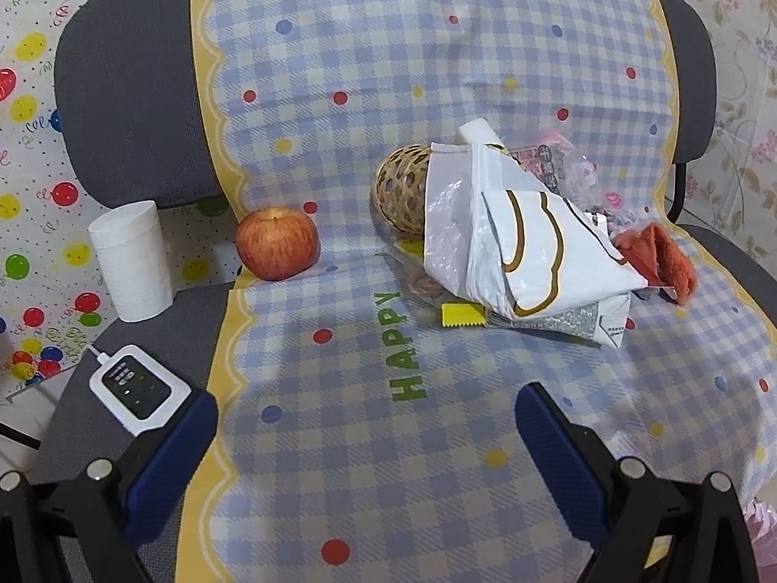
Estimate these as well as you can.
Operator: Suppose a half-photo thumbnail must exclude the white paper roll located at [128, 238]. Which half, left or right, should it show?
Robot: Right.
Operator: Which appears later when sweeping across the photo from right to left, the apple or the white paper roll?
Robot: The white paper roll.
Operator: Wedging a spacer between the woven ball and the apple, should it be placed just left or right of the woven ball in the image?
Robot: Left.
